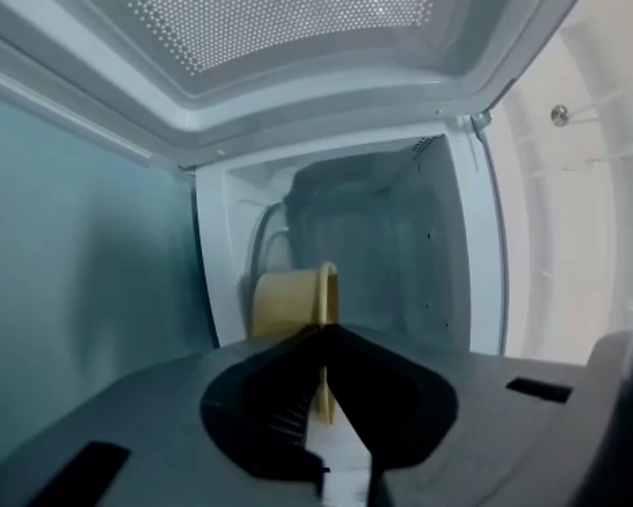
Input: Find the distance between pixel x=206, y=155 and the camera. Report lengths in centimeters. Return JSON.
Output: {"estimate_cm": 12.8}
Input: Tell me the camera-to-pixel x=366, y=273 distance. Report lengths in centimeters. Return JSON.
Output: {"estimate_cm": 38.0}
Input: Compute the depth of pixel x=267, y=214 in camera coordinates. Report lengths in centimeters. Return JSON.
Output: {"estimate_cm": 22.2}
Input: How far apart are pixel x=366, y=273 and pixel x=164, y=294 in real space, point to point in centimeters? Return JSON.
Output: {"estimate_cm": 32.0}
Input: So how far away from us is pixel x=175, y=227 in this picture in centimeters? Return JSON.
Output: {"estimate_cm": 15.4}
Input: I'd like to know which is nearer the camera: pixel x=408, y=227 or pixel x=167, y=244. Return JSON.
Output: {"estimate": "pixel x=167, y=244"}
